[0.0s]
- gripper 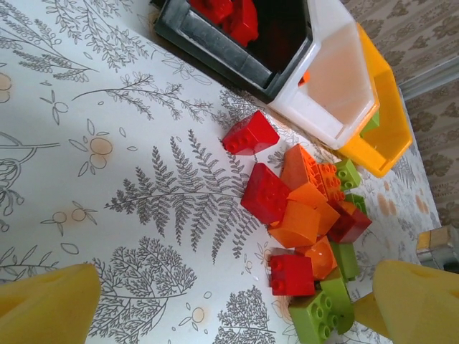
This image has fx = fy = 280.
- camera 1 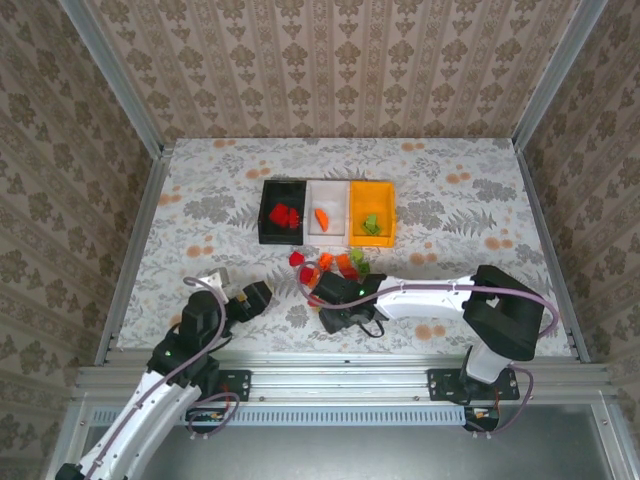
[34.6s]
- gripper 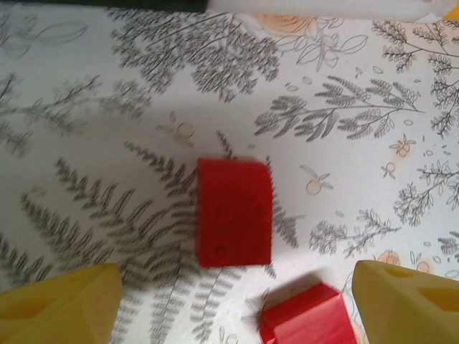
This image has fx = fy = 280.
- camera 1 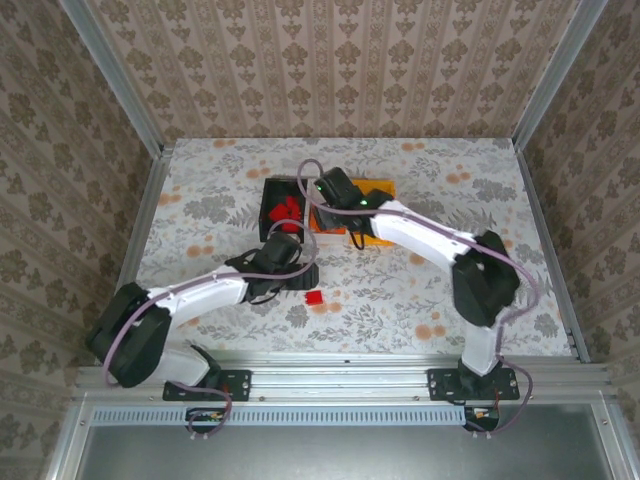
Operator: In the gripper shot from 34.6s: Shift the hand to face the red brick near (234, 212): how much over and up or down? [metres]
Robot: left: 0.001, up: 0.005
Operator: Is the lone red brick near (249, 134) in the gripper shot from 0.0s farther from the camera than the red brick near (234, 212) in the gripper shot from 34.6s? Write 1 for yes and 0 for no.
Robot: 1
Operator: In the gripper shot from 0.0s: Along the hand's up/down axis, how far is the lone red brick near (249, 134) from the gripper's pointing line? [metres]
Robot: up: 0.002
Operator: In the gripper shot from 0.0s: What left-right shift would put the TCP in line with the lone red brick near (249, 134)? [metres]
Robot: right: 0.012
